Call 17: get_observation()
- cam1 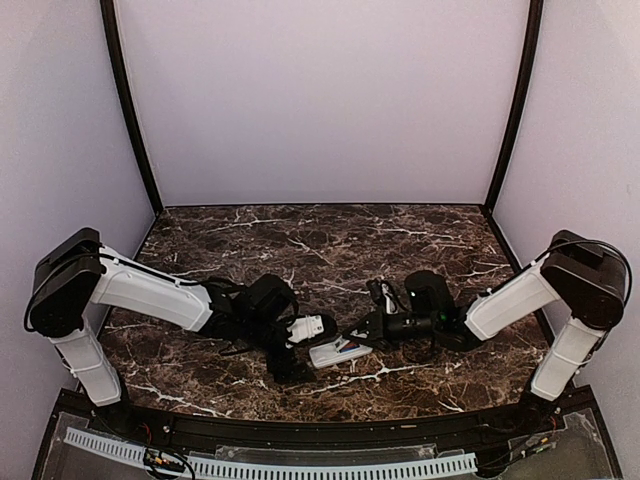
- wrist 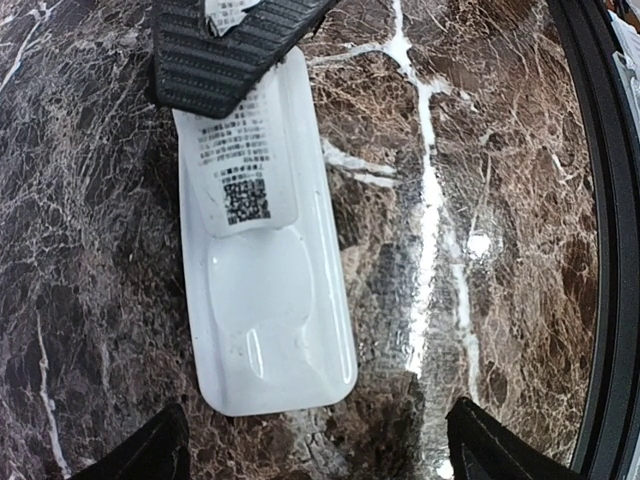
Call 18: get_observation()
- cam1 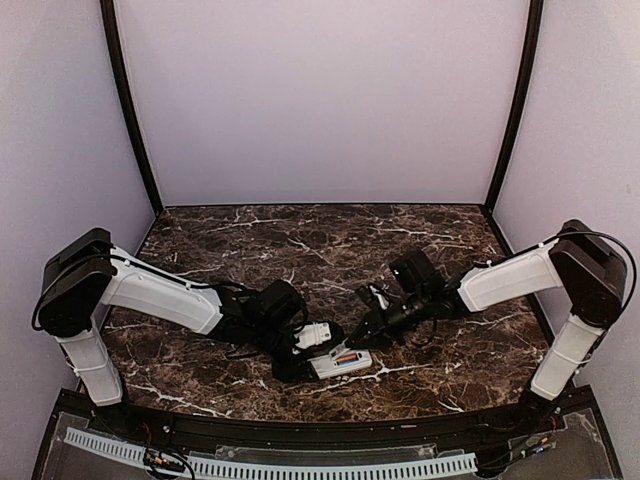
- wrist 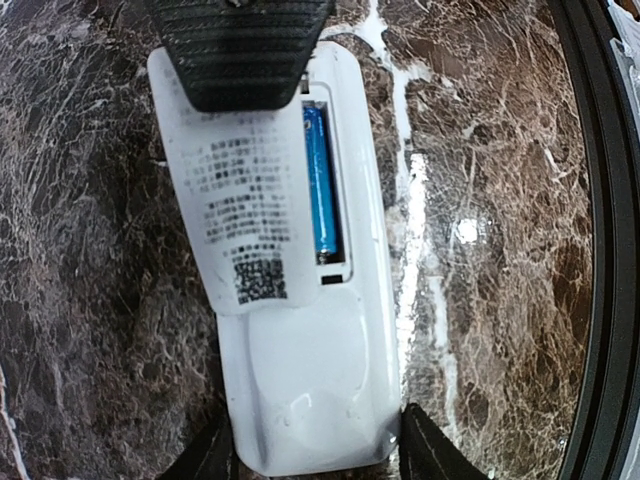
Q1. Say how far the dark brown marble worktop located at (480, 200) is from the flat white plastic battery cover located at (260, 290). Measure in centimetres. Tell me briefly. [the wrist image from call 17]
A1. Roughly 9 cm in a straight line.

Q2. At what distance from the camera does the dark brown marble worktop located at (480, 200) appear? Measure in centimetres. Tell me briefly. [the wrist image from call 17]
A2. Depth: 13 cm.

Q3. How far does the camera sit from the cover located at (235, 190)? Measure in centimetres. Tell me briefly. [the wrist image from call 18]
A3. About 6 cm from the camera.

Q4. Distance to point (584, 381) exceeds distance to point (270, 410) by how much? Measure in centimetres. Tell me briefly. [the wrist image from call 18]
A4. 3 cm more distance.

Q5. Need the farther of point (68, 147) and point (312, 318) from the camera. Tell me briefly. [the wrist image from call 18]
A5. That's point (68, 147).

